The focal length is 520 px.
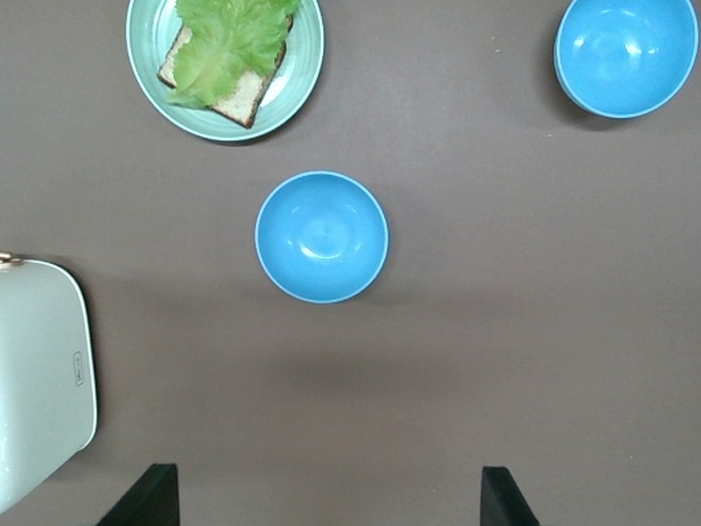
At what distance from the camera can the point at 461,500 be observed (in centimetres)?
61.4

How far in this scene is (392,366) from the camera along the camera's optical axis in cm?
59.4

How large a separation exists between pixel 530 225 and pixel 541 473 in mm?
301

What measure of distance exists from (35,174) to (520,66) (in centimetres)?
54.1

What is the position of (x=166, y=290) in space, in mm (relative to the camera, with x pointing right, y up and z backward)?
(-211, -32, -593)

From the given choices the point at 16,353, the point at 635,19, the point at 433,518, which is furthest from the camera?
the point at 433,518

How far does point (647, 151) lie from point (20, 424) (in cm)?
68.5

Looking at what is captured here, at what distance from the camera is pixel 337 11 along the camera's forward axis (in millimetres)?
542

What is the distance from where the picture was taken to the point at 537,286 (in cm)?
57.2

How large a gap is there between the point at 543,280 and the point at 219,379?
39.3cm

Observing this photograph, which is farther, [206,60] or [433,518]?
[433,518]

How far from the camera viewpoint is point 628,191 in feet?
1.82

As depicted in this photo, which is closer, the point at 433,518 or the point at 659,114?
the point at 659,114

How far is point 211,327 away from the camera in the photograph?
23.50 inches

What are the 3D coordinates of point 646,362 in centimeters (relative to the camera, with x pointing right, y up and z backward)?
(34.3, -11.5, -57.9)

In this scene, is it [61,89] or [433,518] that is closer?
[61,89]

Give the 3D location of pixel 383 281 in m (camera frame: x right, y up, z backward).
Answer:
(0.037, -0.021, -0.580)

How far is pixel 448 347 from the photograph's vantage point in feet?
1.93

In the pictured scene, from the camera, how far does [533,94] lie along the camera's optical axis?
0.54 m

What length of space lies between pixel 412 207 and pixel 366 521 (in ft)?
1.28

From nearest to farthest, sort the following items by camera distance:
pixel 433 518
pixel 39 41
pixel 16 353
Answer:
pixel 16 353 < pixel 39 41 < pixel 433 518

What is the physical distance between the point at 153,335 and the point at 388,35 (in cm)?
42.6

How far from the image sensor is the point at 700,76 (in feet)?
1.75
